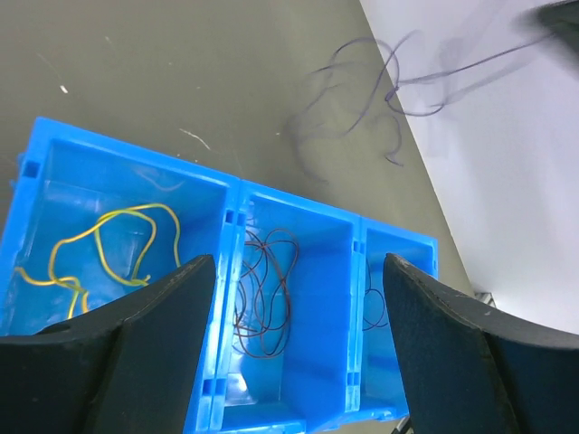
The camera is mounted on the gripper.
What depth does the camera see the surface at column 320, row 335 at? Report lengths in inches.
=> approximately 15.5 inches
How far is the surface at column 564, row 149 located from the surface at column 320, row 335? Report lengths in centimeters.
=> approximately 50.6 centimeters
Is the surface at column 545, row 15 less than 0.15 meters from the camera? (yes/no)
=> no
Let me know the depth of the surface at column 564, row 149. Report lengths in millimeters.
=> approximately 567 millimeters
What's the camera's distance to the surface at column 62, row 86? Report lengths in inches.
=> approximately 13.4 inches
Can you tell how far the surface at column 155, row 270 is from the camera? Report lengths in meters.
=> approximately 0.361 meters
